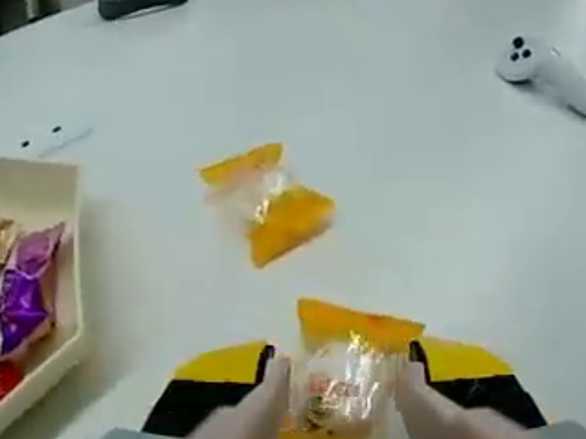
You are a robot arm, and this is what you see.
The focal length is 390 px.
depth at the point at column 243, row 263 (meters):
0.20
est. distance the point at column 322, row 408 to the point at column 267, row 408 (meters):
0.05
distance camera to the point at column 495, row 116 (meters):
0.30
point-to-point distance the point at column 495, row 116–the point at column 517, row 188 (meters):
0.10
real distance the point at column 243, row 263 to the point at column 377, row 248 (meters):
0.07
measured depth of the point at column 377, row 248 (meters):
0.20
range to the point at column 511, row 157 (meters):
0.26
